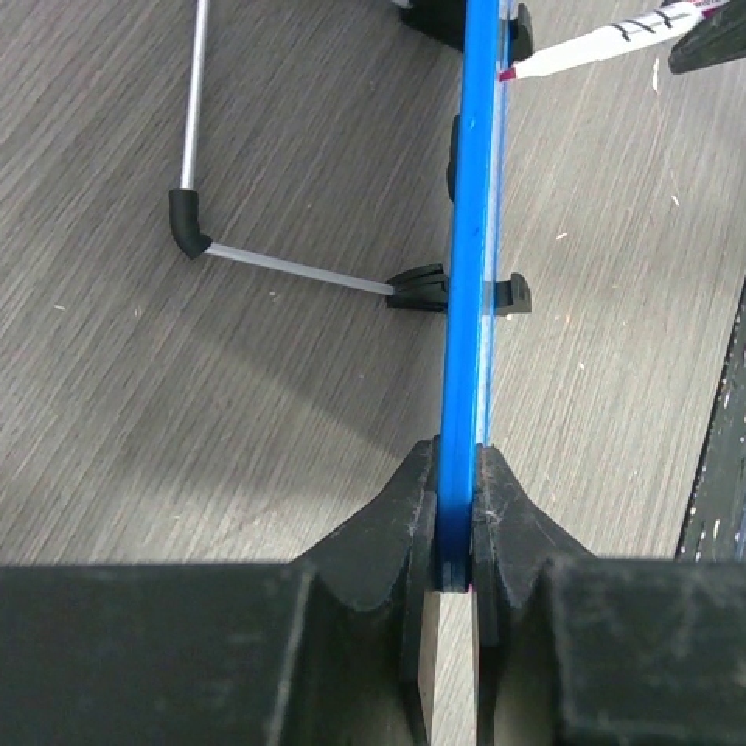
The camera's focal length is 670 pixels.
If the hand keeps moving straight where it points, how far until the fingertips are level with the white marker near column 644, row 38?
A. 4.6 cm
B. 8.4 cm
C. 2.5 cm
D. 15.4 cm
D. 15.4 cm

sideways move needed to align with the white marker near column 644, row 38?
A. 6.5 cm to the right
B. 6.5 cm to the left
A. 6.5 cm to the right

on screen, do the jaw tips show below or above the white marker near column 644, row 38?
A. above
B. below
B. below

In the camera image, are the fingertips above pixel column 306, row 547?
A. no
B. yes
B. yes

